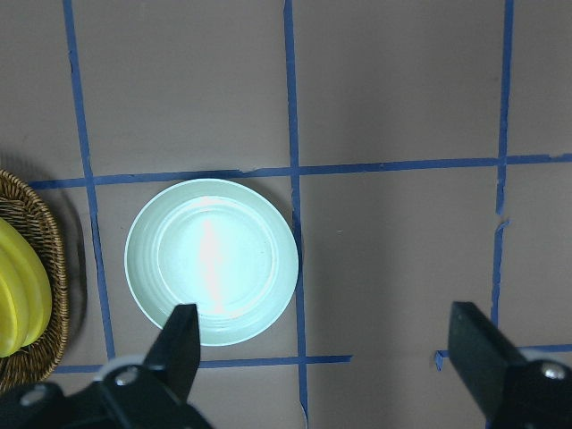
To bring the tool in line with the plate at (211, 246), nudge it left.
For the fingertips to be even with the plate at (211, 246), the arm must advance 32.3 cm.
